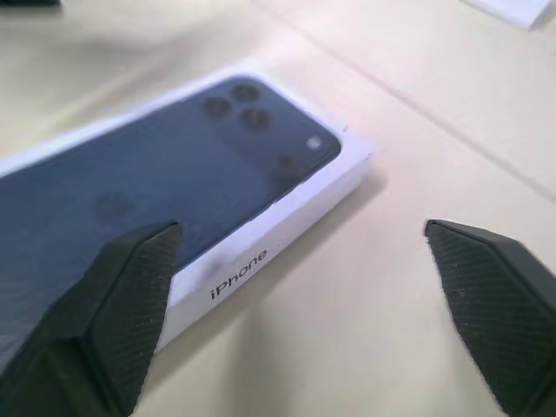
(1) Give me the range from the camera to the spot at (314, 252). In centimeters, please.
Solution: Roughly 16.7 centimeters from the viewpoint.
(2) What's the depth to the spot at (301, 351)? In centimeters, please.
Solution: It's 14.1 centimeters away.
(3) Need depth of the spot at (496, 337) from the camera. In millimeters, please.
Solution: Roughly 70 millimeters.
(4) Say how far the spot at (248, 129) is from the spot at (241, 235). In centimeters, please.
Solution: About 6.2 centimeters, straight-line.
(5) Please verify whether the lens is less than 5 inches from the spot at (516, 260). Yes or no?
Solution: yes
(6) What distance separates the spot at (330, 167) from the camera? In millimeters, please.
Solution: Approximately 162 millimeters.
